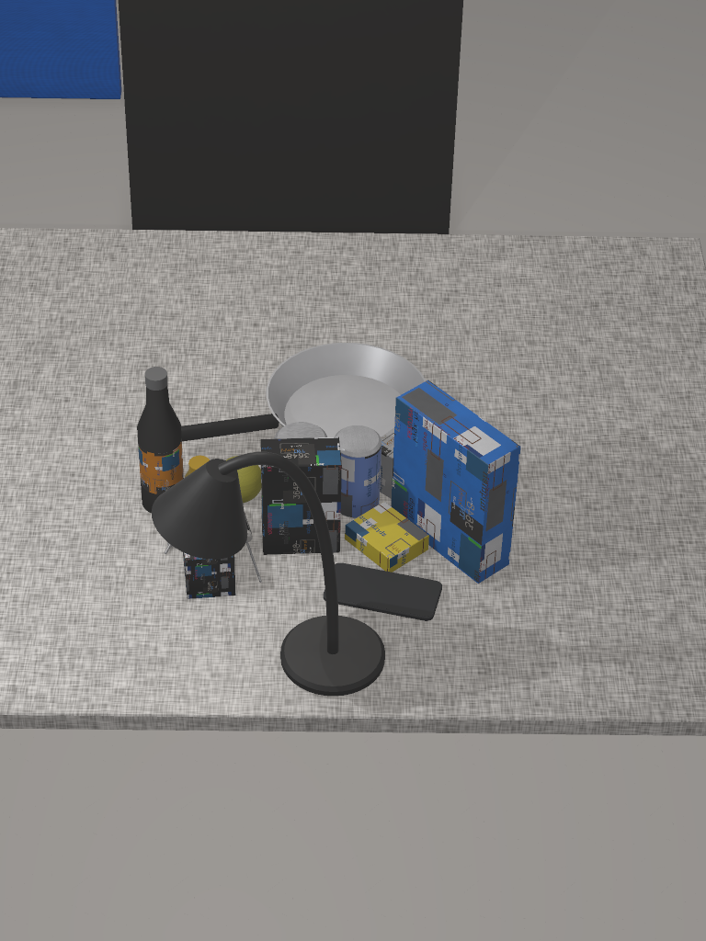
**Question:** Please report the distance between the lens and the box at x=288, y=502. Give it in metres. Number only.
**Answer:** 2.74

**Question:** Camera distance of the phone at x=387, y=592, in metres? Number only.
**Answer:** 2.74

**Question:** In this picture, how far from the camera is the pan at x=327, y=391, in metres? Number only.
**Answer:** 3.06

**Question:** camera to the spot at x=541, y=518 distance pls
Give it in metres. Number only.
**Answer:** 2.87

